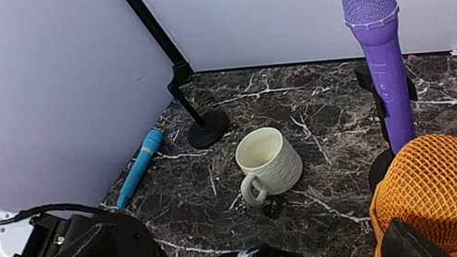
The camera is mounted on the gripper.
(1) As seen in this image, should the gripper go down or up to get clear of the purple microphone @ x=371, y=8?
Solution: Down.
(2) Would you say the purple microphone @ x=371, y=8 is closer to the viewer than the orange microphone @ x=433, y=189, or farther from the viewer?
Solution: Farther.
(3) Image-space vertical direction needed to move the white mug onto the purple microphone @ x=371, y=8: up or down?
Solution: Up.
(4) Which direction should the gripper move sideways to line up with the white mug?
Solution: Right.
(5) In screen terms, is the purple microphone @ x=371, y=8 up or down from the orange microphone @ x=433, y=189?
Solution: Up.
